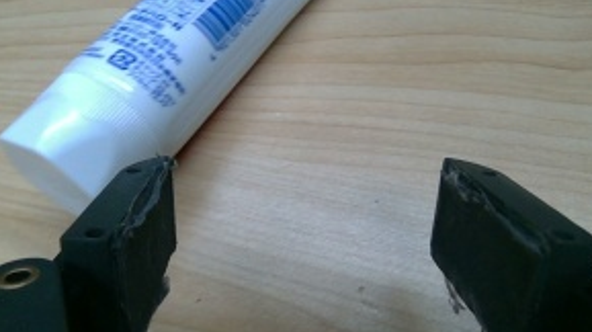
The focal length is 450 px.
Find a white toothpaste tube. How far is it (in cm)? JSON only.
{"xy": [134, 95], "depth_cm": 11.8}
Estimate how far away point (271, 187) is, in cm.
14.1
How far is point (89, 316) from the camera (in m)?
0.07
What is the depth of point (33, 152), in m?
0.11
